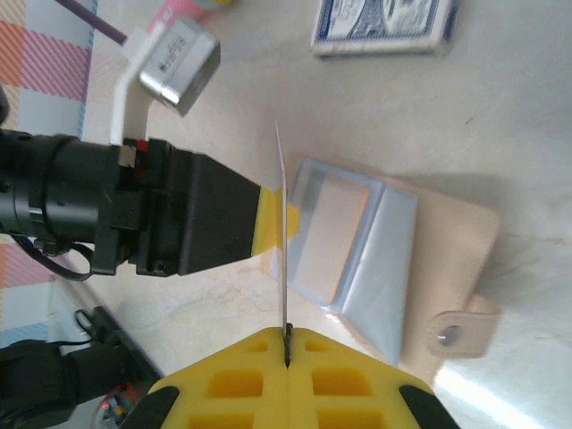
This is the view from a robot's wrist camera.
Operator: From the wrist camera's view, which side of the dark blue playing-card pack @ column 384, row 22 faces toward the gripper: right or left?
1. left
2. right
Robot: 1.
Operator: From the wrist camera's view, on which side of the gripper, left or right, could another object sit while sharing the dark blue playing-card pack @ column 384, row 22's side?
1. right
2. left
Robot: 1.
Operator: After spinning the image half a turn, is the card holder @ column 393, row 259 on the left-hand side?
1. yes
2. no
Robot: 1.
